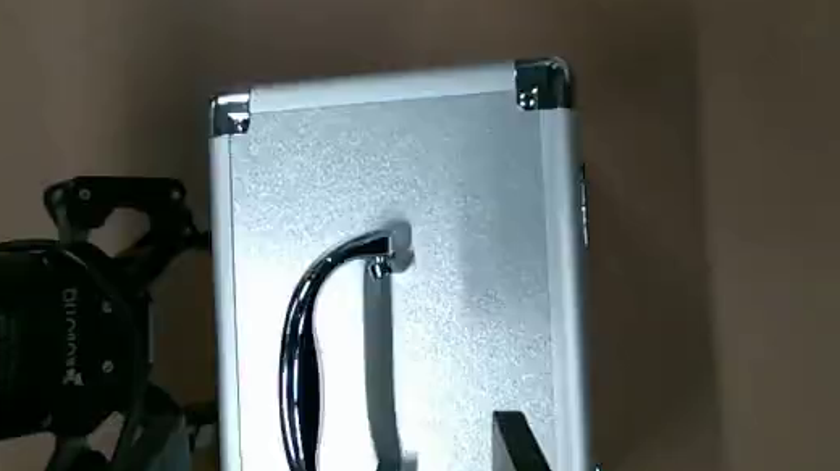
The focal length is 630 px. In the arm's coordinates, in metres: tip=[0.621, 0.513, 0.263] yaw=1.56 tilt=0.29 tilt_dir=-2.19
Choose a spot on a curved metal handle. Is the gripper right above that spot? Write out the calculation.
Curved metal handle: at (382, 249)
Going straight down, the gripper lands at: (417, 354)
Offset right in the picture ≈ -0.012 m
Offset up in the picture ≈ 0.043 m
Picture right, in the arm's axes = (cos(yaw), sin(yaw)) = (cos(1.56), sin(1.56)) = (0.011, 1.000)
Picture up, in the arm's axes = (-sin(yaw), cos(yaw)) = (-1.000, 0.011)
Move = offset right × picture right + offset up × picture up = -0.012 × (0.011, 1.000) + 0.043 × (-1.000, 0.011) = (-0.043, -0.012) m
Target = tip + move = (0.621, 0.513) + (-0.043, -0.012) = (0.578, 0.501) m
Distance to move = √((-0.043)² + (-0.012)²) = 0.045 m
Lined up (within 0.02 m)? 0.045 ≥ 0.02, so no
